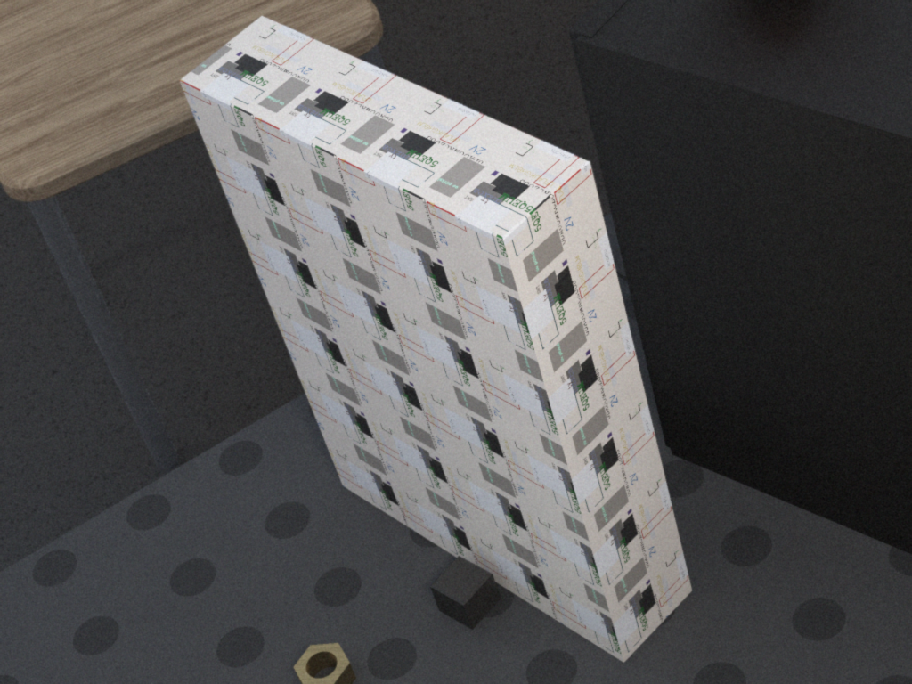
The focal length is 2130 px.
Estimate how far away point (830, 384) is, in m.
1.00
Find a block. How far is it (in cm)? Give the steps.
Pixel: (465, 592)
Opposite edges: (445, 614), (485, 570)
Size in pixels = sqrt((485 - 445)^2 + (614 - 570)^2) = 59 px
True size: about 3.1 cm
Distance from the camera = focal length * true size / size in pixels = 2130 * 3.1 / 59 = 111.9 cm
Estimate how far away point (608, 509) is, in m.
0.98
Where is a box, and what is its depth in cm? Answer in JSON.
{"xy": [451, 324], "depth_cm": 93.6}
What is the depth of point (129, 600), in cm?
115.1
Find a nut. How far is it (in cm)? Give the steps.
Pixel: (321, 661)
Opposite edges: (297, 663), (349, 663)
Size in pixels = 349 - 297 = 52 px
True size: about 2.8 cm
Distance from the camera = focal length * true size / size in pixels = 2130 * 2.8 / 52 = 114.7 cm
